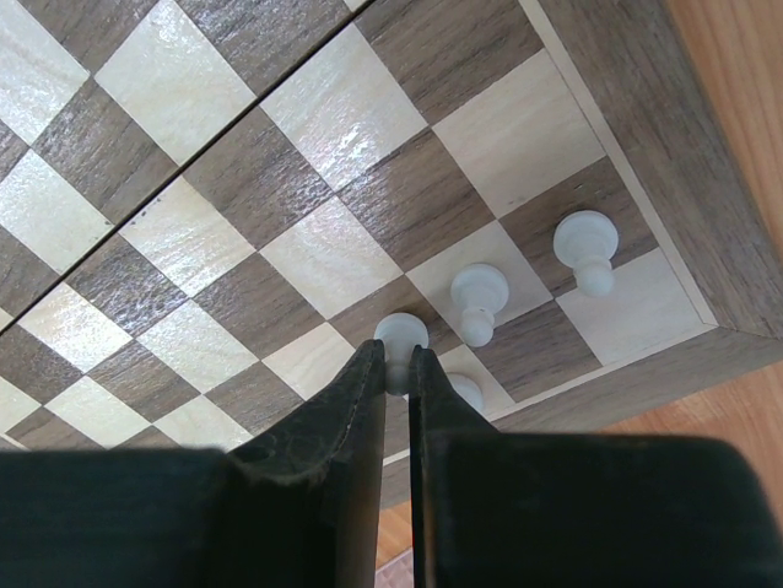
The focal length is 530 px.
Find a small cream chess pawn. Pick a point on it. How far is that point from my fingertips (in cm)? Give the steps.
Where the fingertips would meet: at (398, 354), depth ~ 14.9 cm
Small cream chess pawn: at (586, 232), depth ~ 13.1 cm
Ahead = object depth - fingertip depth = 13.1 - 14.9 = -1.8 cm
Right of the fingertips ~ 4.7 cm
Down from the fingertips ~ -3.2 cm
Total distance = sqrt(ahead**2 + right**2 + down**2) = sqrt((-1.8)**2 + 4.7**2 + (-3.2)**2) = 6.0 cm
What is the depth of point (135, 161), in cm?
13.9
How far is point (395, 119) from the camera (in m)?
0.126
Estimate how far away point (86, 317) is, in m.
0.172
